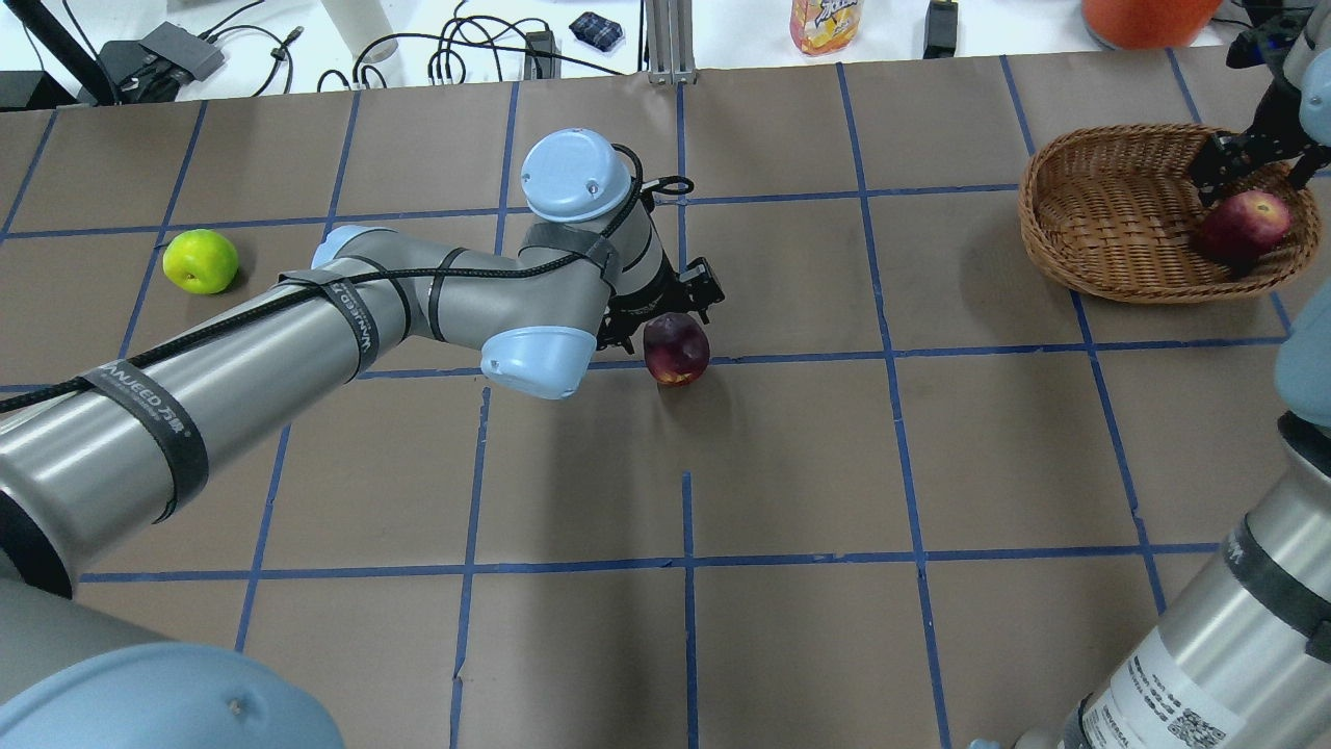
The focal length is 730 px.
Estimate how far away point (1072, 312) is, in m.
0.88
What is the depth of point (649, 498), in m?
0.82
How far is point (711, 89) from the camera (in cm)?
105.7
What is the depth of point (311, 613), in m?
0.79
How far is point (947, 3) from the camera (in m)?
1.20
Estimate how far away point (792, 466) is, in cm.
82.6
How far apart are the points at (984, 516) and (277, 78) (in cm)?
127.7
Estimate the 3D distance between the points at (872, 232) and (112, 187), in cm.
108.0
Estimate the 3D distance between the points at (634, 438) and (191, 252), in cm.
60.0
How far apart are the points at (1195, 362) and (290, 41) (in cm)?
146.9
